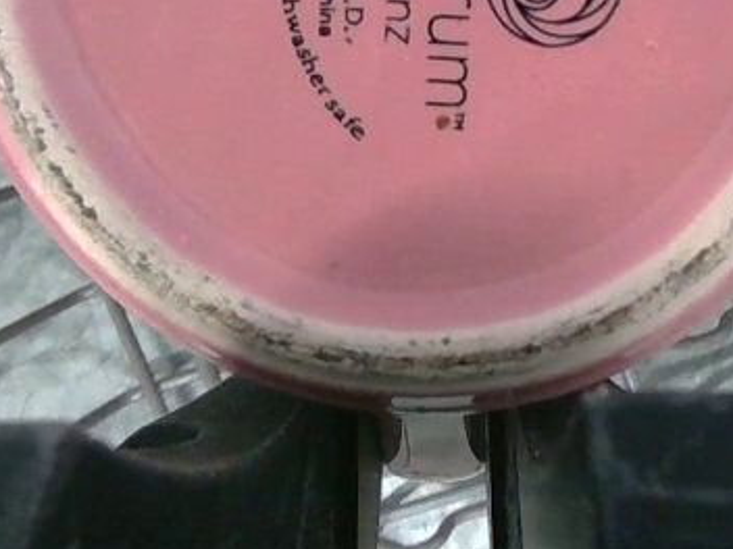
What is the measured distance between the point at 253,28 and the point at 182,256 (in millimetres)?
22

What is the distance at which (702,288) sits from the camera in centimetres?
7.2

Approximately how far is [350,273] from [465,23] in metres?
0.025

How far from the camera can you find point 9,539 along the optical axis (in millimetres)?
39

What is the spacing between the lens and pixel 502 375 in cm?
7.7

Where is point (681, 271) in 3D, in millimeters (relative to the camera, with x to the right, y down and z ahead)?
(28, 0, 72)

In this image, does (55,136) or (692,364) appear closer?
(55,136)

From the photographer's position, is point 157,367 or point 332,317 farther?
point 157,367

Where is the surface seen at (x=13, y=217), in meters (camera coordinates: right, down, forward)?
(-0.087, -0.015, 0.215)

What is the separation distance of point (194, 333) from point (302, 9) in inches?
1.25

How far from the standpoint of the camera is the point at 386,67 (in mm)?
73

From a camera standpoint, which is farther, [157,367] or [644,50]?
[157,367]

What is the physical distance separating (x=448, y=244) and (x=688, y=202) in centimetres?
2.2

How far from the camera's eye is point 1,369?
227 mm

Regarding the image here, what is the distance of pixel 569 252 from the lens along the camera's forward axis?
0.073 meters

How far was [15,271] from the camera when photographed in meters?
0.219

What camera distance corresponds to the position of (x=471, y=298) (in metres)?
0.075

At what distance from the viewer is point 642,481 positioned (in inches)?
1.52

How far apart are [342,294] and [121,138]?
2.4 centimetres

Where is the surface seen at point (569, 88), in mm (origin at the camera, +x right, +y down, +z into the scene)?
(18, -17, 71)
